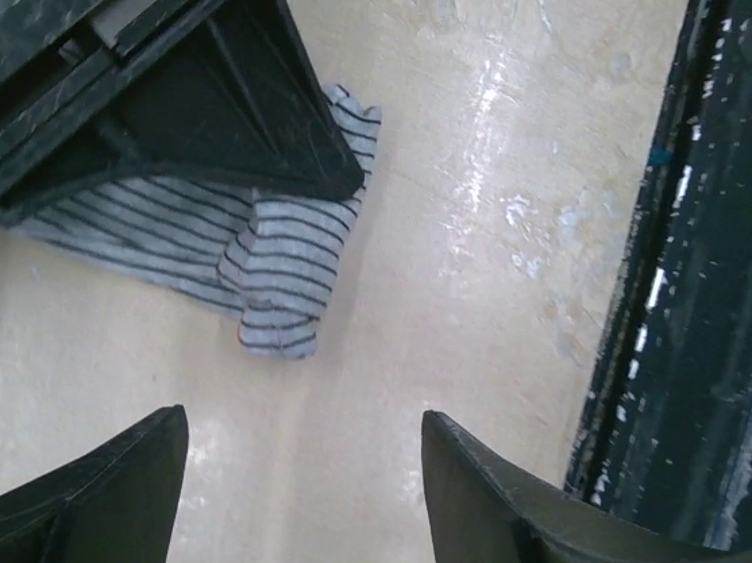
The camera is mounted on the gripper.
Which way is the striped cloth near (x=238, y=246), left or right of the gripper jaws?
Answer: left
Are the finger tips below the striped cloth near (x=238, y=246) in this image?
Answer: yes
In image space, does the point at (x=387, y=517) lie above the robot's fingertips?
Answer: no
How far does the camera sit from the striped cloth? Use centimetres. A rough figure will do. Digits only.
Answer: 21
